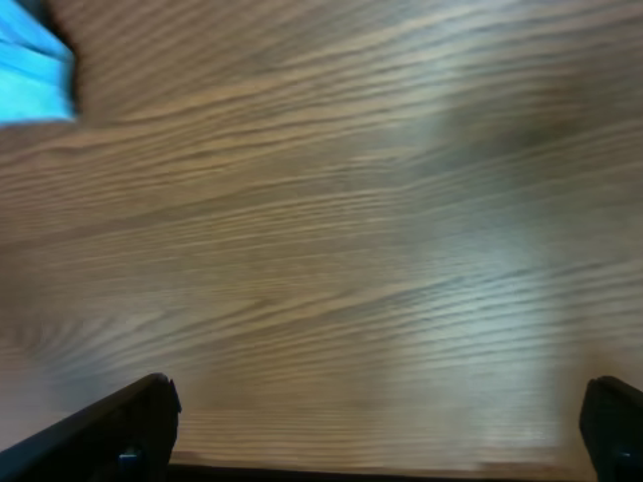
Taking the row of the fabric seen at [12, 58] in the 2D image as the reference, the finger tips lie below it.
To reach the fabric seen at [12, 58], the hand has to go left.
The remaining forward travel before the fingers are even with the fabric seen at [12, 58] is 241mm.
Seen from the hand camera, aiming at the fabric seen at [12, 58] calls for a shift up.
